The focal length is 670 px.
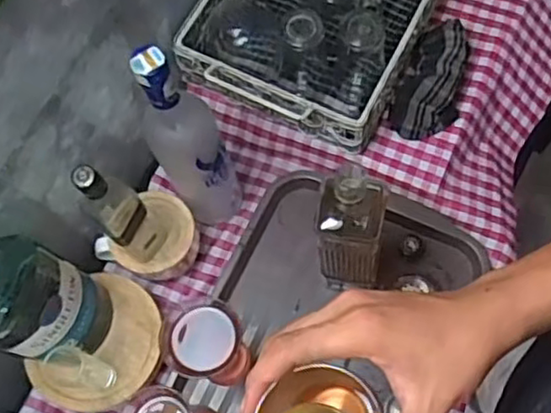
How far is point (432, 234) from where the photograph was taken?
33.32 inches

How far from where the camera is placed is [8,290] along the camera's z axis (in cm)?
62.1

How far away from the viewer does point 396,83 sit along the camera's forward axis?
87.9 centimetres

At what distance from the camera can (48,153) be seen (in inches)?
28.57

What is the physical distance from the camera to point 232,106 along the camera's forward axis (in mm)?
890

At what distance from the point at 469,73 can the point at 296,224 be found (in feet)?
1.001

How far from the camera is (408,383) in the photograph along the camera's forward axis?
374 mm

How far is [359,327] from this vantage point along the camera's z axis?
36.7 cm

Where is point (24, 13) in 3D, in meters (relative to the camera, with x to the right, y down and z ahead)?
(-0.210, -0.164, 0.606)

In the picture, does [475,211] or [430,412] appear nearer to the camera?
[430,412]

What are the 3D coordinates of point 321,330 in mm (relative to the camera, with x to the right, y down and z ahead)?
(27, 70, 371)

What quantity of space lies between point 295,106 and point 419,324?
0.475 metres

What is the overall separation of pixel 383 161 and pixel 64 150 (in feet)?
1.234

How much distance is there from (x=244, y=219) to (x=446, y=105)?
29.7cm

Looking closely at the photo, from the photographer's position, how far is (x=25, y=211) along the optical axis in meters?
0.718

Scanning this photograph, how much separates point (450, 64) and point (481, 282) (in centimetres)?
48.9

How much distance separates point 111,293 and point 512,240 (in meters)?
0.501

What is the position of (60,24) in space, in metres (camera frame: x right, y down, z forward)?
(-0.194, -0.166, 0.651)

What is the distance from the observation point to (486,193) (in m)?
0.859
